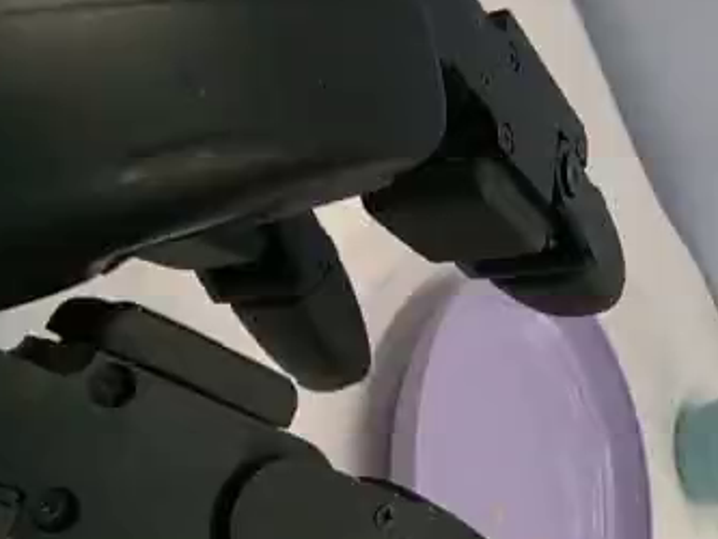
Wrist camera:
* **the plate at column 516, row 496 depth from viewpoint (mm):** 363
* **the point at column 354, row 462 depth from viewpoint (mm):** 302
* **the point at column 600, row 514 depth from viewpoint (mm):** 407
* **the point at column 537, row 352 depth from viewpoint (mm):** 396
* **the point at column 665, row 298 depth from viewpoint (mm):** 554
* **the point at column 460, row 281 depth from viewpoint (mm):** 377
